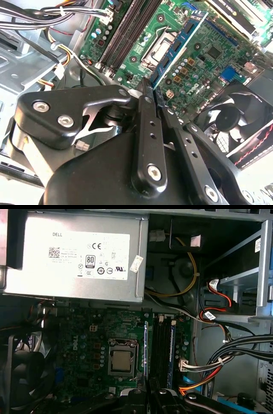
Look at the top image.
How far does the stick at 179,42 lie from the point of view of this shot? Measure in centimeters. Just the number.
15.3
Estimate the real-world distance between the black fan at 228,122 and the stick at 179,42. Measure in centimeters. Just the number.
13.2
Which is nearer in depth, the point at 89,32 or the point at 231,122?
point at 231,122
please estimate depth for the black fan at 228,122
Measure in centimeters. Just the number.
21.8
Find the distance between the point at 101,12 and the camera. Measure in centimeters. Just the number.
21.6
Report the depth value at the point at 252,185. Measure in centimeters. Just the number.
8.6
